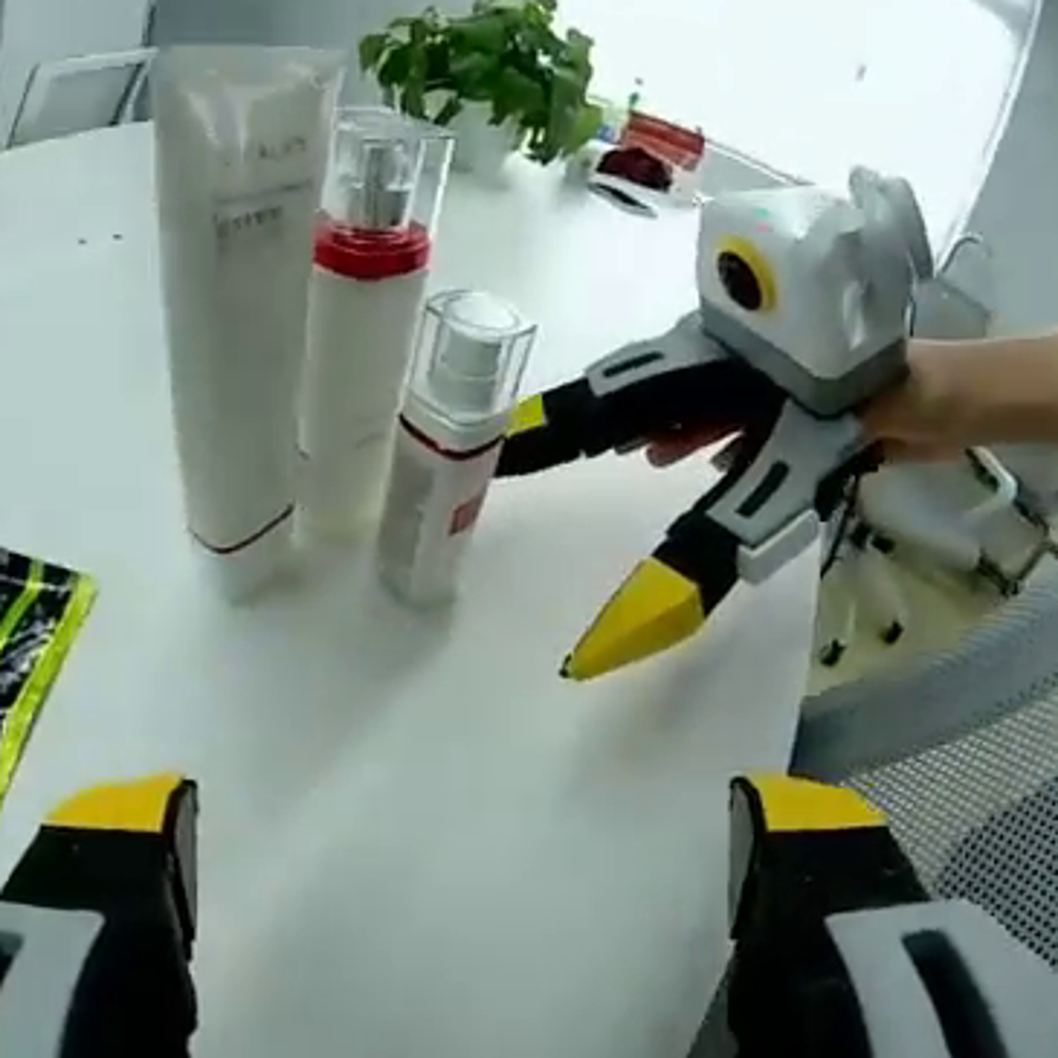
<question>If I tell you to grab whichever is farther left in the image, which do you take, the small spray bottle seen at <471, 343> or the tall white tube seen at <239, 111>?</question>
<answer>the tall white tube</answer>
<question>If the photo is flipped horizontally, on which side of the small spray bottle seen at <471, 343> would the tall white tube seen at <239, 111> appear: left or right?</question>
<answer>right</answer>
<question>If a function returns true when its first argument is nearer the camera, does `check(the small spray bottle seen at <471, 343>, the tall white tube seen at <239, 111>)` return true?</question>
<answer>no</answer>
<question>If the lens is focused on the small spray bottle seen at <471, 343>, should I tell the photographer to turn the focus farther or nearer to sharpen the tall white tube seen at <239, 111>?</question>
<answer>nearer</answer>
